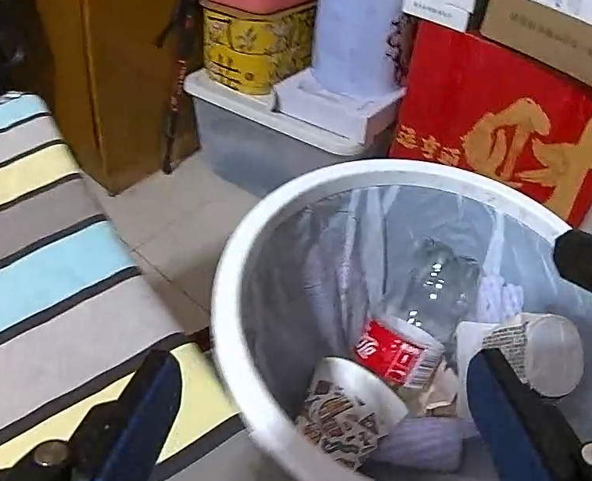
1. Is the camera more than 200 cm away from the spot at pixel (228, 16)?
no
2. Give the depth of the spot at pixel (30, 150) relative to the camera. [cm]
31.6 cm
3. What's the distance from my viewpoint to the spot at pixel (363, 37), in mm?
790 mm
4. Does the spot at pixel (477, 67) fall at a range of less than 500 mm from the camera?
no
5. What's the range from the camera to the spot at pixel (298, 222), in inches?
11.6 in
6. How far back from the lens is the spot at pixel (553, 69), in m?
0.623 m
